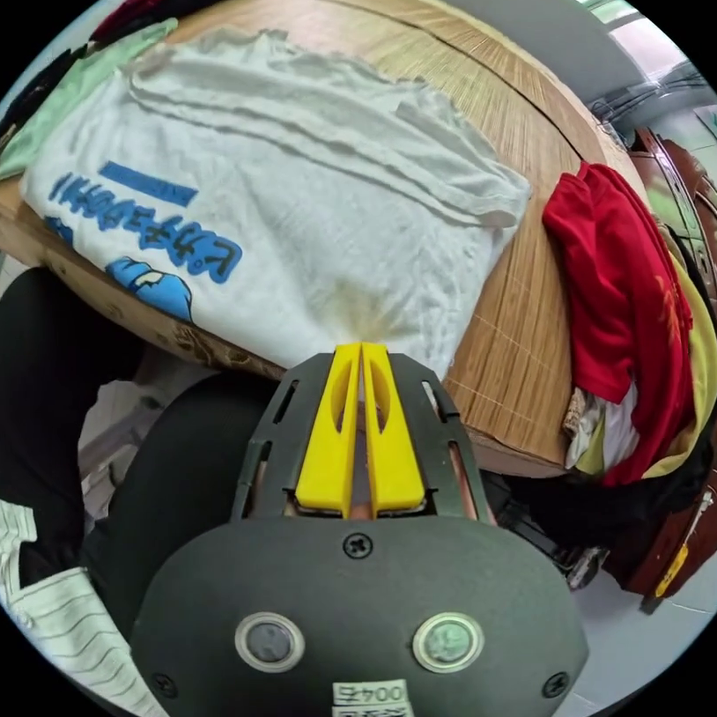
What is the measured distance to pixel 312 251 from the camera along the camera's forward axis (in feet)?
0.665

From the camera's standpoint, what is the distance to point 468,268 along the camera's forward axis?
23.2 centimetres

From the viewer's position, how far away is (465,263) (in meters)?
0.232

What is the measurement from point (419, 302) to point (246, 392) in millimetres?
180

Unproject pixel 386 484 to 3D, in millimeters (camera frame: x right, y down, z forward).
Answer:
(8, 35, 62)

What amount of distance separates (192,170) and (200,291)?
14.2 centimetres

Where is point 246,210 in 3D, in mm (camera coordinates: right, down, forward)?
(-103, -136, 188)

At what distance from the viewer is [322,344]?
201mm

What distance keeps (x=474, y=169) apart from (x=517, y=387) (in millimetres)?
292

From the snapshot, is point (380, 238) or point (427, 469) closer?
point (427, 469)

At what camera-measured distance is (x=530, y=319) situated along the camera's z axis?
0.296 metres

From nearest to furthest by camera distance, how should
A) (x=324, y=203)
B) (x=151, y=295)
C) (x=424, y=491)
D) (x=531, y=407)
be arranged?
(x=424, y=491)
(x=151, y=295)
(x=324, y=203)
(x=531, y=407)

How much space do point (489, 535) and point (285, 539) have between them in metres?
0.047

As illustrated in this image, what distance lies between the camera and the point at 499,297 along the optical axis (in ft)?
0.919

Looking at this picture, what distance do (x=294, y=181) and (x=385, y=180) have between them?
0.094 meters

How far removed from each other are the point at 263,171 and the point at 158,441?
0.280 m

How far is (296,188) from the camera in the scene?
201 mm

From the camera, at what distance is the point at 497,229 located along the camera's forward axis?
9.66 inches

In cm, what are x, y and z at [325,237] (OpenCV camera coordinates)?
(-3.0, -10.9, 20.5)

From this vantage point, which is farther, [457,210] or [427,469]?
[457,210]

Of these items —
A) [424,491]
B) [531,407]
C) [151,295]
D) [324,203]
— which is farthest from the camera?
[531,407]

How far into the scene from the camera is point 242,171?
0.608 ft
